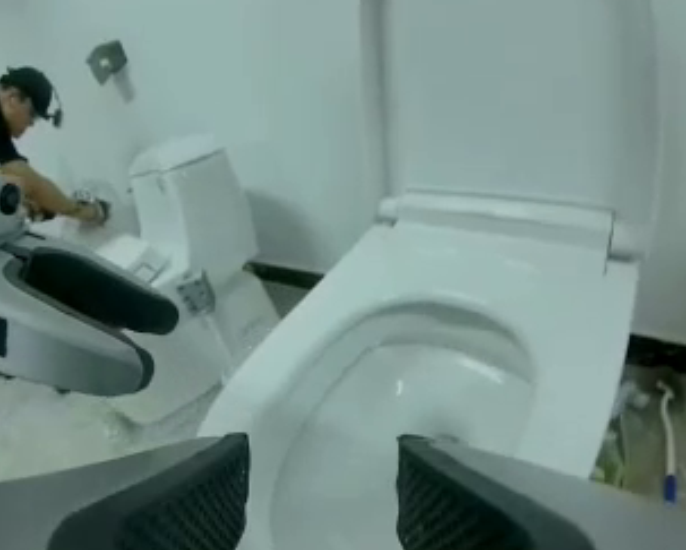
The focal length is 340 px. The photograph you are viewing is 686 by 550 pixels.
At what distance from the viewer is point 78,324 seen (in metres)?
0.12

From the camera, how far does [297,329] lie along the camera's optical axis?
1.398ft

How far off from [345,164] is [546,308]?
641 mm

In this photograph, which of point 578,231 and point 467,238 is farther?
point 467,238

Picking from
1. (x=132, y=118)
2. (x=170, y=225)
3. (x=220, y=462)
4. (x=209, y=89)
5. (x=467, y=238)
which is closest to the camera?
(x=220, y=462)

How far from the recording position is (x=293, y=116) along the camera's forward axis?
85.0 cm

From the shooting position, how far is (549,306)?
34.6 cm

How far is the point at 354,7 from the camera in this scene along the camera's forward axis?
1.952 ft

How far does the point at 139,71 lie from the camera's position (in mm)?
1079

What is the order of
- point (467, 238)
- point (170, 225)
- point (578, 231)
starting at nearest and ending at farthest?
point (578, 231) → point (467, 238) → point (170, 225)

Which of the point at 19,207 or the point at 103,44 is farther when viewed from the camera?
the point at 103,44

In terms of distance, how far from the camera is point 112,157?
62.50 inches

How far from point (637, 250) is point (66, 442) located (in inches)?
60.00

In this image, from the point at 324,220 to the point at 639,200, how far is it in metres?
0.80

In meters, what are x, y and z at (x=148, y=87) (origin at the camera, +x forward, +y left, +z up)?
(1.101, 0.754, 0.729)

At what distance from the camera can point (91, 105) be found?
4.665 feet

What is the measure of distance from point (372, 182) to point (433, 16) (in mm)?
267

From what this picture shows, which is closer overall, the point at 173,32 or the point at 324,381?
the point at 324,381

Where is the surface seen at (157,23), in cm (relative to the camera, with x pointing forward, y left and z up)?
(89.0, 62.0, 84.6)

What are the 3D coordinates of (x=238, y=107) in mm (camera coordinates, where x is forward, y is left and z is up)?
(930, 311, 504)

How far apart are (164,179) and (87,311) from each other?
0.65 meters

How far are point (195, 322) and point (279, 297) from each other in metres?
0.46

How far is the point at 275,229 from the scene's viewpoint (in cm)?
117.1
